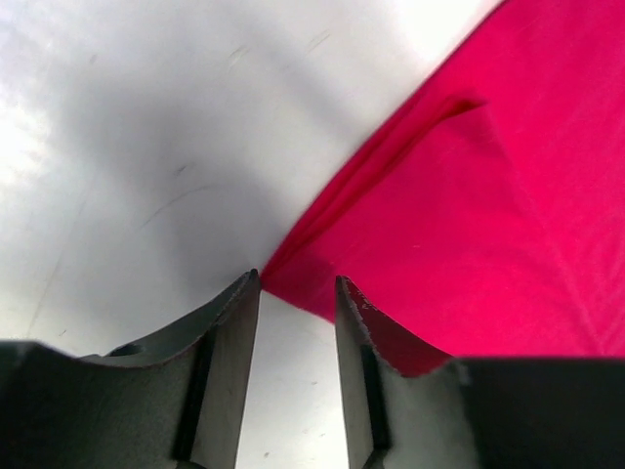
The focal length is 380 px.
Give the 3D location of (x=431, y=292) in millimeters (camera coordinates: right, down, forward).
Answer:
(65, 30, 208)

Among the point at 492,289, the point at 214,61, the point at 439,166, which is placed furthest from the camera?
the point at 492,289

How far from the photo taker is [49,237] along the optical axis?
0.116 metres

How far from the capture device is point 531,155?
0.637 feet

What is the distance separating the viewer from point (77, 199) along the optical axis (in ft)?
0.376

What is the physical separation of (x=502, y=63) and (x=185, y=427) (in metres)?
0.177

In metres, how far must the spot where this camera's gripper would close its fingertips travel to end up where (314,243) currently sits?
0.020

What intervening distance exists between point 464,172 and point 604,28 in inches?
3.69

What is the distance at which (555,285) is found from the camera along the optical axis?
0.262 metres

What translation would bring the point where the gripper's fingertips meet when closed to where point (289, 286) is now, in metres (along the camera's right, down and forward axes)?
(-0.003, 0.004, 0.015)

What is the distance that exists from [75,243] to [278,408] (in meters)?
0.129

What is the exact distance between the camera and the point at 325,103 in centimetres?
13.6

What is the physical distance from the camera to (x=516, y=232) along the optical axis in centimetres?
21.6

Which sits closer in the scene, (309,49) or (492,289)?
(309,49)

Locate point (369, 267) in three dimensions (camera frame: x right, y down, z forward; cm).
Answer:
(2.7, 1.4, 18.0)

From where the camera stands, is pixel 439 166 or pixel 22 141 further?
pixel 439 166

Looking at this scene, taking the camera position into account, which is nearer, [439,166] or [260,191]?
[260,191]

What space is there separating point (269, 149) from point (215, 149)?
0.062 feet

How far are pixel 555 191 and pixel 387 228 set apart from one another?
0.115 m

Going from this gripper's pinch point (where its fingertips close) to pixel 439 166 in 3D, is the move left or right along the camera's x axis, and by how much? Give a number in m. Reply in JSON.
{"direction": "right", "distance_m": 0.063}

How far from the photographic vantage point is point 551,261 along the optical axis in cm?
24.6

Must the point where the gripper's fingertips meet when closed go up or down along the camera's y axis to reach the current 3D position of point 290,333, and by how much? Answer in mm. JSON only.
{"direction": "down", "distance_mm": 27}

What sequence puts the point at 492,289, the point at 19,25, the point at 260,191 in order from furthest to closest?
1. the point at 492,289
2. the point at 260,191
3. the point at 19,25

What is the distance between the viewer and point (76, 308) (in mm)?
129

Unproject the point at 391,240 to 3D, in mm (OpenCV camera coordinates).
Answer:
(37, 2, 178)

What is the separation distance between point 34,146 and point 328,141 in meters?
0.092

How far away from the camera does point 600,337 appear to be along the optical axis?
13.37 inches
